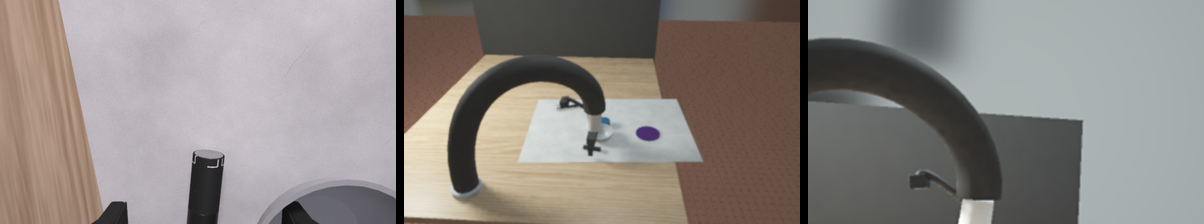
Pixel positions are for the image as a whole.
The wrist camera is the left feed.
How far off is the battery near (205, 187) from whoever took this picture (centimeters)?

Roughly 17.2 centimeters from the viewpoint.

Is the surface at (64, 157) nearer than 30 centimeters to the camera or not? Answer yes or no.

yes

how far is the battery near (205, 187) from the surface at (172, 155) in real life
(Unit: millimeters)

Just about 30 millimeters.

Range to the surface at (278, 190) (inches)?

Roughly 7.5 inches.

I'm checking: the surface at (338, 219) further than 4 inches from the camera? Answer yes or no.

yes

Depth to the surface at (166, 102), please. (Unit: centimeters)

Maybe 18.3 centimeters.

